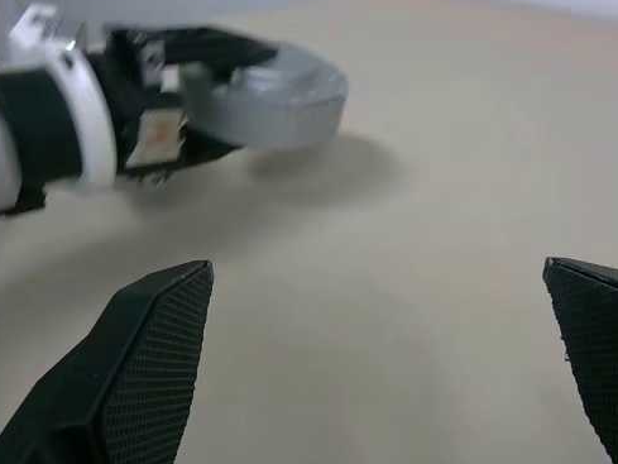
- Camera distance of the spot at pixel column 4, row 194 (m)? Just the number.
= 0.199
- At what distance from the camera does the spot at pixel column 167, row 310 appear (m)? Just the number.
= 0.079
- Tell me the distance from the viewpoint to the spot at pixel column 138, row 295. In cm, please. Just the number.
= 7.9
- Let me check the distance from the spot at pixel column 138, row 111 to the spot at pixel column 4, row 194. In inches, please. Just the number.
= 2.4
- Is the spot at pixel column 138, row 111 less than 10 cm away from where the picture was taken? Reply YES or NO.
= NO
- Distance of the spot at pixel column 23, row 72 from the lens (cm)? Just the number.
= 20.4
